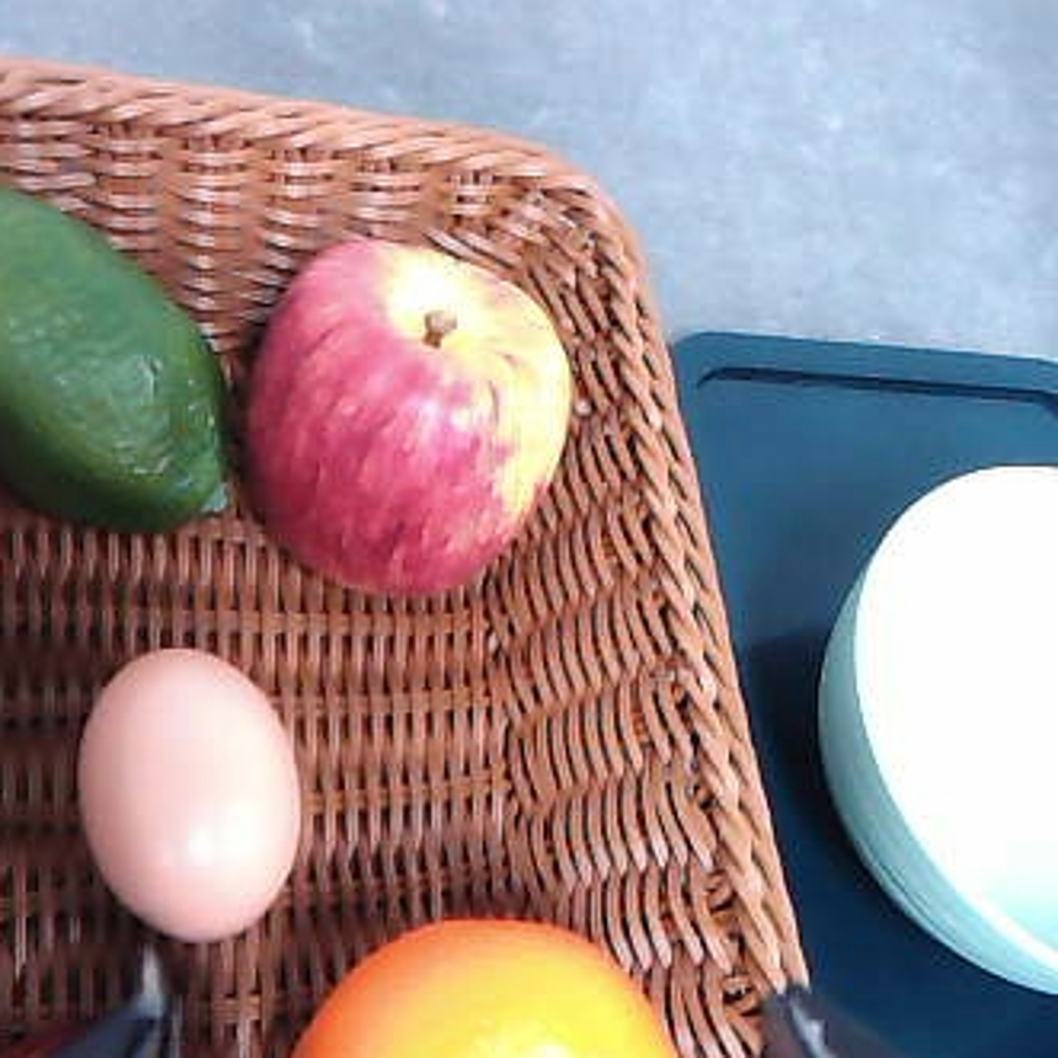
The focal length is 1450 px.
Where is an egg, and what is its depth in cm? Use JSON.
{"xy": [193, 784], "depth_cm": 28.0}
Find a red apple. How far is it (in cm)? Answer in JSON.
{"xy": [413, 381], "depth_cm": 29.4}
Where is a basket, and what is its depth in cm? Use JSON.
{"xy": [519, 743], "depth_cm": 35.1}
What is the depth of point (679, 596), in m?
0.32
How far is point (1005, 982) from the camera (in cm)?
38.8
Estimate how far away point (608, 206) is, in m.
0.36
